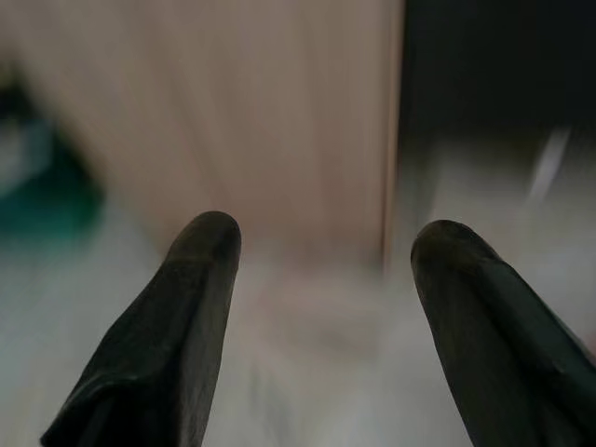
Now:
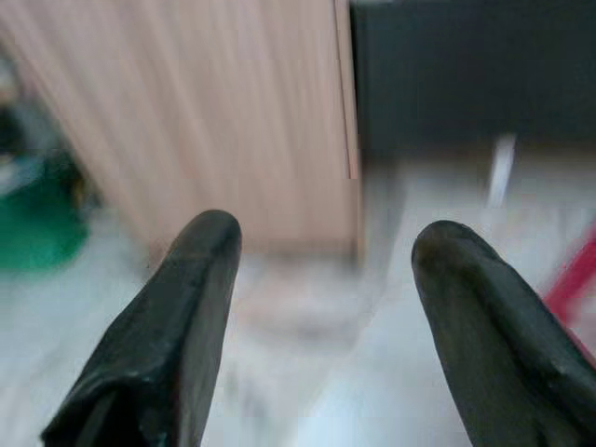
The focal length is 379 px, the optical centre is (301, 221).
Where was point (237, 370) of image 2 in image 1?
[259, 367]
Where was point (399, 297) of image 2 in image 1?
hidden
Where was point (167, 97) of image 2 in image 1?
[178, 101]
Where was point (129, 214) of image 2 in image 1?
[145, 206]
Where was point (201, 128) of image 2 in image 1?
[217, 132]
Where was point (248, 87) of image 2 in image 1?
[268, 94]
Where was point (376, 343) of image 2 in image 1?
[396, 346]
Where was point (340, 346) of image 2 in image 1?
[359, 348]
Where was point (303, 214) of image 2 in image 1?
[325, 215]
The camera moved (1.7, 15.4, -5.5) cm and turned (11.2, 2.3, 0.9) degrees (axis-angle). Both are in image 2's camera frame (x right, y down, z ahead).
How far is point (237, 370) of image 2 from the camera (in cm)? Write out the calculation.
In image 1: (259, 367)
Lens distortion: small
Corrected for the turn = (259, 367) rotated by (-11.2, -2.3, -0.9) degrees = (241, 462)
Shift in y = 462 - 370 = 92 px
Pixels from centre = 462 - 221 = 241 px
Depth = (focal length · move down - pixels from centre · move ahead) / shift = (379 · 15.4 - 241 · (-5.5)) / 92 = (5836.6 - (-1325.5)) / 92 = 7162.1 / 92 = 77.8 cm
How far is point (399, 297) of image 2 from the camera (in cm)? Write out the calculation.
In image 1: hidden, so can't triangulate
Depth by eye ≈ 86.1 cm
